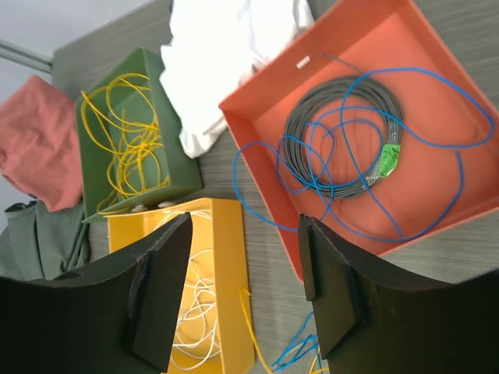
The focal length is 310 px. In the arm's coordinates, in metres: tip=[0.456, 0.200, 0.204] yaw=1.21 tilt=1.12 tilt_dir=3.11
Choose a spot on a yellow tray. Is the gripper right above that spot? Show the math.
Yellow tray: at (221, 234)
Going straight down, the gripper lands at: (348, 228)
Gap right in the image ≈ -0.120 m
Gap up in the image ≈ -0.007 m
Image right, in the arm's axes = (cos(yaw), sin(yaw)) = (cos(1.21), sin(1.21)) = (0.353, 0.936)
Image up, in the arm's axes = (-sin(yaw), cos(yaw)) = (-0.936, 0.353)
Move = gap right × image right + gap up × image up = -0.120 × (0.353, 0.936) + (-0.007) × (-0.936, 0.353) = (-0.036, -0.115) m
Target = tip + move = (0.456, 0.200) + (-0.036, -0.115) = (0.420, 0.085) m
Distance to move = √((-0.036)² + (-0.115)²) = 0.121 m
Lined up (within 0.02 m)? 0.121 ≥ 0.02, so no
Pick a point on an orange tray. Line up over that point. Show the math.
Orange tray: at (373, 34)
Going straight down, the gripper lands at: (348, 228)
Gap right in the image ≈ 0.035 m
Gap up in the image ≈ 0.184 m
Image right, in the arm's axes = (cos(yaw), sin(yaw)) = (cos(1.21), sin(1.21)) = (0.353, 0.936)
Image up, in the arm's axes = (-sin(yaw), cos(yaw)) = (-0.936, 0.353)
Move = gap right × image right + gap up × image up = 0.035 × (0.353, 0.936) + 0.184 × (-0.936, 0.353) = (-0.160, 0.098) m
Target = tip + move = (0.456, 0.200) + (-0.160, 0.098) = (0.296, 0.298) m
Distance to move = √((-0.160)² + 0.098²) = 0.188 m
Lined up to begin with (within 0.02 m)? 0.188 ≥ 0.02, so no
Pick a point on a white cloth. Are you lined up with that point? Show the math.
White cloth: at (224, 39)
Going straight down, the gripper lands at: (348, 228)
Gap right in the image ≈ -0.097 m
Gap up in the image ≈ 0.192 m
Image right, in the arm's axes = (cos(yaw), sin(yaw)) = (cos(1.21), sin(1.21)) = (0.353, 0.936)
Image up, in the arm's axes = (-sin(yaw), cos(yaw)) = (-0.936, 0.353)
Move = gap right × image right + gap up × image up = -0.097 × (0.353, 0.936) + 0.192 × (-0.936, 0.353) = (-0.214, -0.023) m
Target = tip + move = (0.456, 0.200) + (-0.214, -0.023) = (0.242, 0.177) m
Distance to move = √((-0.214)² + (-0.023)²) = 0.215 m
Lined up (within 0.02 m)? 0.215 ≥ 0.02, so no
